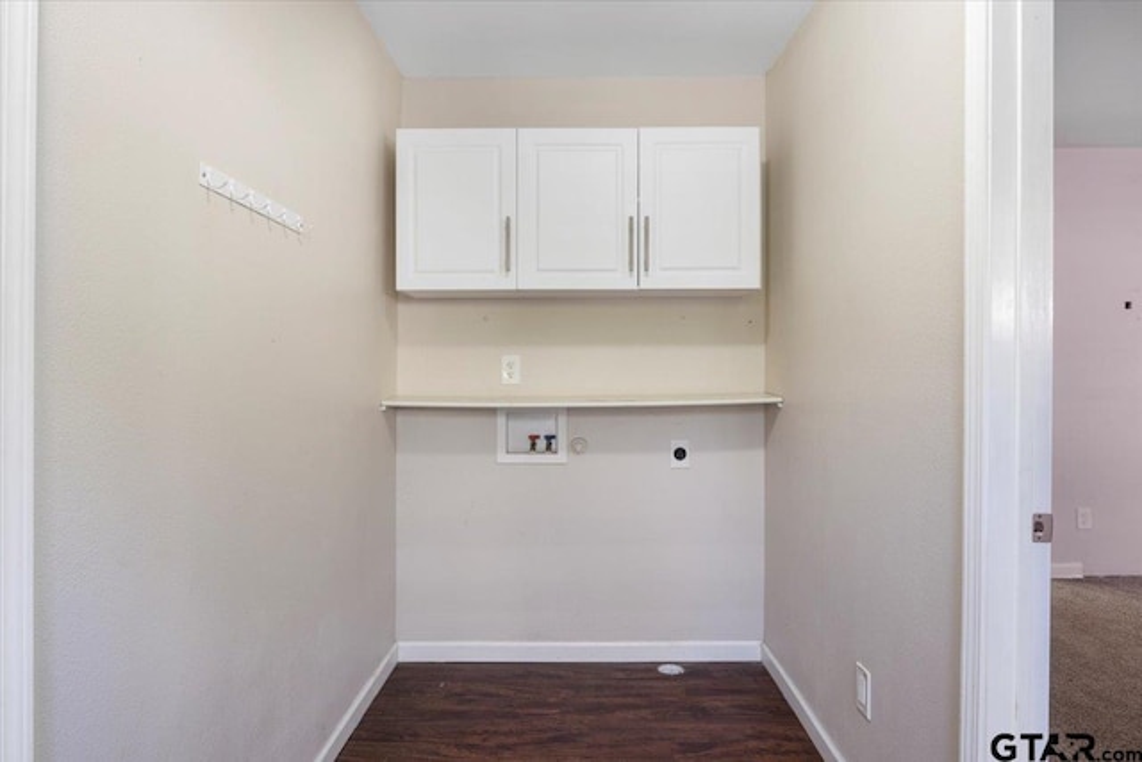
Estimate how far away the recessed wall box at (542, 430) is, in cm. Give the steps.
Endpoints: (496, 436), (567, 436)
Actual span ≈ 31.5 cm
Span in the image = 567 - 496 = 71 px
Focal length ≈ 540 px
Depth = focal length × actual span / span in the image = 540 × 31.5 / 71 = 239.6 cm
